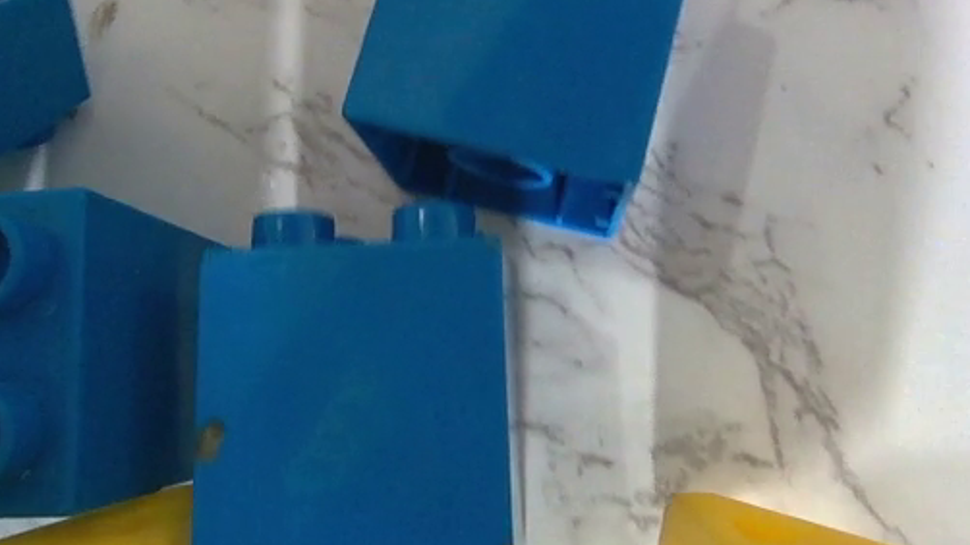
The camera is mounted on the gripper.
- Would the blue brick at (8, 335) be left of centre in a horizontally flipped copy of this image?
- no
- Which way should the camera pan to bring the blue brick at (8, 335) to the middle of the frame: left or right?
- left
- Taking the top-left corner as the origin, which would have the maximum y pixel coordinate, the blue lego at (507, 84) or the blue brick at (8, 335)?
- the blue brick
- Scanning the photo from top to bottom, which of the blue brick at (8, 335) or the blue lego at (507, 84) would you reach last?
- the blue brick
